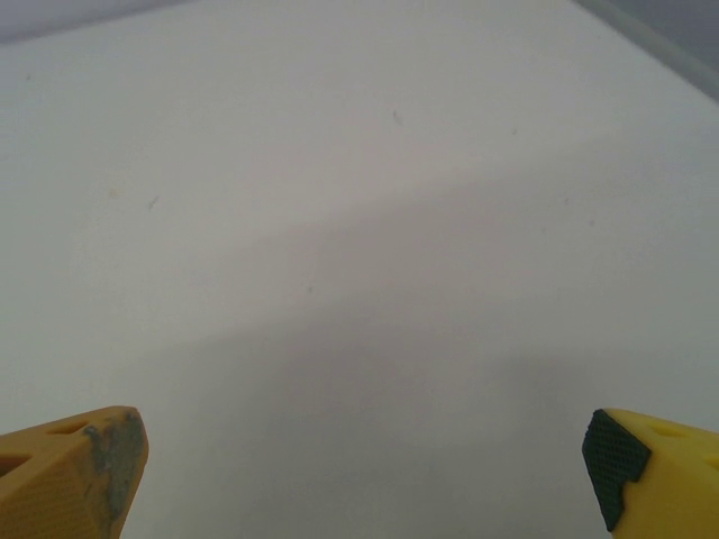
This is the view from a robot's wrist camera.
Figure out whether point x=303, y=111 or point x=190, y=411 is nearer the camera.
point x=190, y=411
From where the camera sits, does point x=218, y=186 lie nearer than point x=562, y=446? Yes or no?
No
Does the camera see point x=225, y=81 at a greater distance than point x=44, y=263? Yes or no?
Yes
